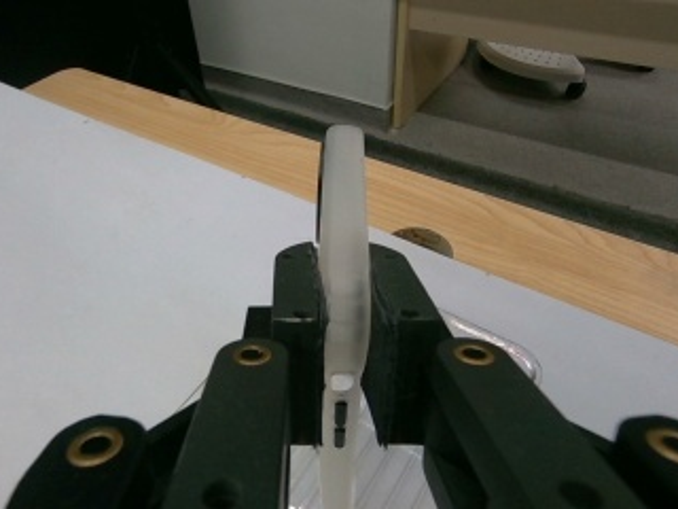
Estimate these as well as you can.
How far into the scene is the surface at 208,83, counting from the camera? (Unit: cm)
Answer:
Around 181.8 centimeters.
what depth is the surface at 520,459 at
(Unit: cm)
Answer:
It's about 5.1 centimeters away.
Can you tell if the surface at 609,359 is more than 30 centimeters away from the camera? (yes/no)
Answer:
no
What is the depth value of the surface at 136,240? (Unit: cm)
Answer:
Its depth is about 32.4 centimeters.
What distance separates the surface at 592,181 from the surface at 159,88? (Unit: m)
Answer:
~1.371 meters
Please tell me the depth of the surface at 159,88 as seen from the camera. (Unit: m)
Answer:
Roughly 1.521 meters.
